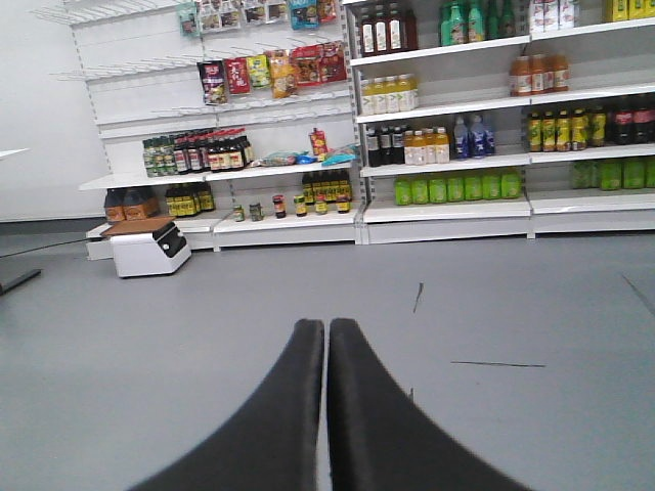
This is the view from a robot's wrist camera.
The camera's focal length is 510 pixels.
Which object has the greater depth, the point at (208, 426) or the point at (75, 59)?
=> The point at (75, 59)
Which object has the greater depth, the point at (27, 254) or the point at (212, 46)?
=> The point at (27, 254)
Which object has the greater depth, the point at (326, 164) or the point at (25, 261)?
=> The point at (25, 261)
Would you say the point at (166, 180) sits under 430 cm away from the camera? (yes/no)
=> Yes
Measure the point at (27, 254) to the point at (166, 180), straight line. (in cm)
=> Approximately 127 cm
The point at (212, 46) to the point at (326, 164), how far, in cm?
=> Approximately 106 cm
